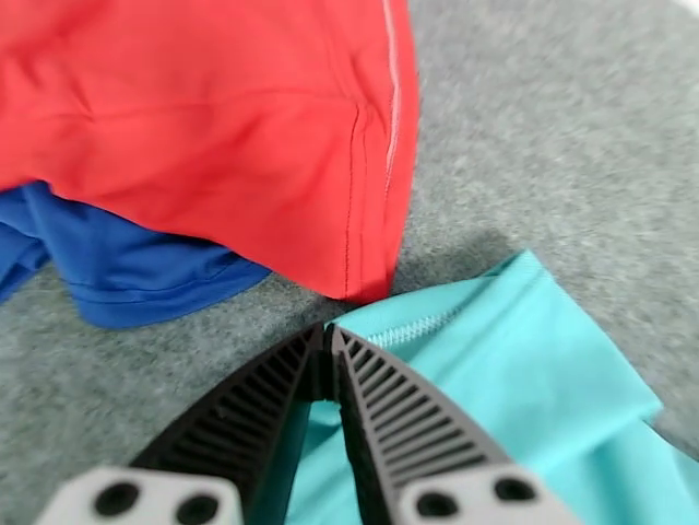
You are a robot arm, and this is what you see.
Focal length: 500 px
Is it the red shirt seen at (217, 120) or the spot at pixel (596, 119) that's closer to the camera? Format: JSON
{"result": "red shirt seen at (217, 120)"}

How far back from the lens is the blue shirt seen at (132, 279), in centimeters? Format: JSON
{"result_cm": 19.1}

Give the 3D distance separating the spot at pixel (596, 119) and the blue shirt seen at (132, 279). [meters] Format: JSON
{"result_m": 0.246}

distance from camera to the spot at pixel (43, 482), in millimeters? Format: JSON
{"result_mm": 178}

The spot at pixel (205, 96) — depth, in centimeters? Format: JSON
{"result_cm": 19.9}

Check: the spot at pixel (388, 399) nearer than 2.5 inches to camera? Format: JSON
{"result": false}

